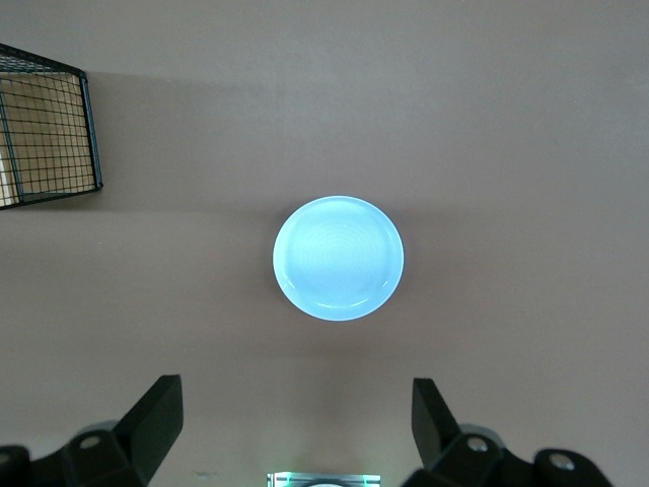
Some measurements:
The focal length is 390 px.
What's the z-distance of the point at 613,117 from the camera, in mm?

Looks like 518 mm.

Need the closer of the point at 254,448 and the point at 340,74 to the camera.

The point at 340,74 is in front.

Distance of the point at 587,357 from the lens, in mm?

Maybe 609 mm.

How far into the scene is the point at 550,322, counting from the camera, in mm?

594 mm from the camera.

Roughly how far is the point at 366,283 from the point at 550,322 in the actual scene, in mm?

~289 mm

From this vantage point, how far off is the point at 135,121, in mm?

Somewhere near 525 mm.

